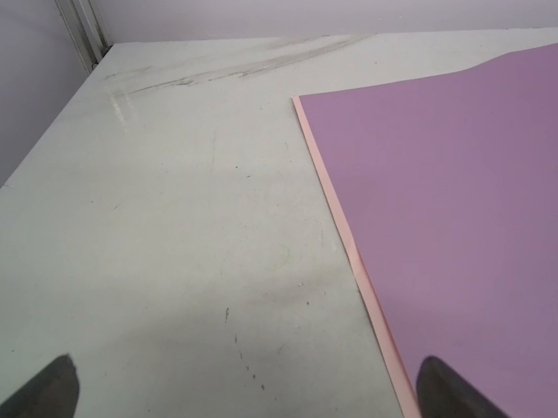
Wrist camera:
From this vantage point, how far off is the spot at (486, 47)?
That's 33.8 cm.
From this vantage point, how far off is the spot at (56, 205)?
That's 24.0 cm.
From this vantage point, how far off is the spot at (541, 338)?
That's 17.5 cm.
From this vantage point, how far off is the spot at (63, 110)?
That's 31.6 cm.
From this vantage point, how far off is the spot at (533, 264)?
That's 19.7 cm.
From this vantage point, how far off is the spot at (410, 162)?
That's 24.8 cm.
